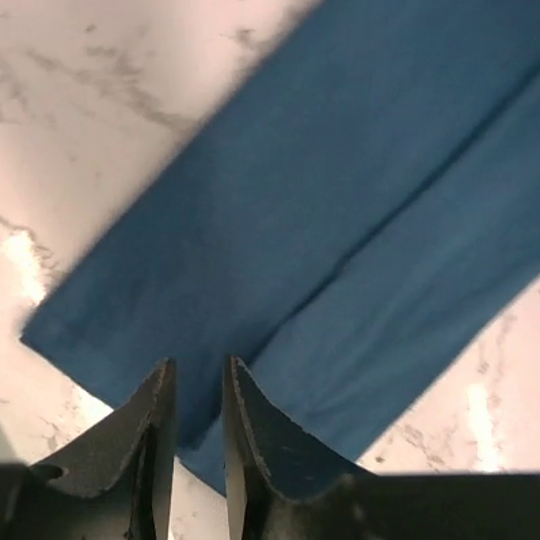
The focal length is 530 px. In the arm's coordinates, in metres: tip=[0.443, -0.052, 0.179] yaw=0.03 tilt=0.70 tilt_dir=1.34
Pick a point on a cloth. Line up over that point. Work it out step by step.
Cloth: at (429, 140)
Spot straight below the gripper: (143, 279)
Gap right in the image ≈ 0.169 m
Gap up in the image ≈ 0.076 m
Image right, in the arm's axes = (cos(yaw), sin(yaw)) = (cos(0.03), sin(0.03)) = (1.000, 0.030)
Image up, in the arm's axes = (-sin(yaw), cos(yaw)) = (-0.030, 1.000)
Move = gap right × image right + gap up × image up = 0.169 × (1.000, 0.030) + 0.076 × (-0.030, 1.000) = (0.167, 0.081) m
Target = tip + move = (0.443, -0.052) + (0.167, 0.081) = (0.610, 0.029) m
Length of the move = √(0.167² + 0.081²) = 0.186 m
Lined up already (within 0.02 m)? 0.186 ≥ 0.02, so no
